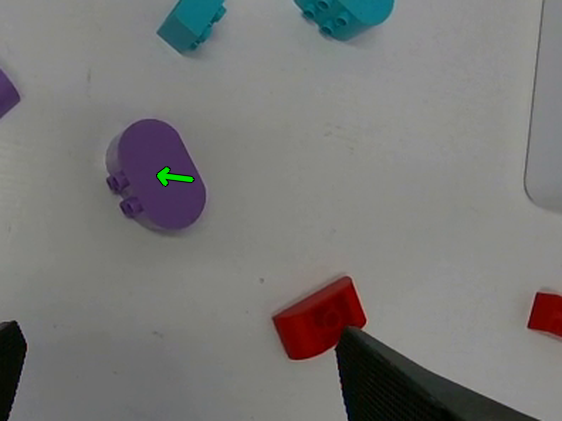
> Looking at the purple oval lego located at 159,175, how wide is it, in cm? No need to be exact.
Somewhere near 4 centimetres.
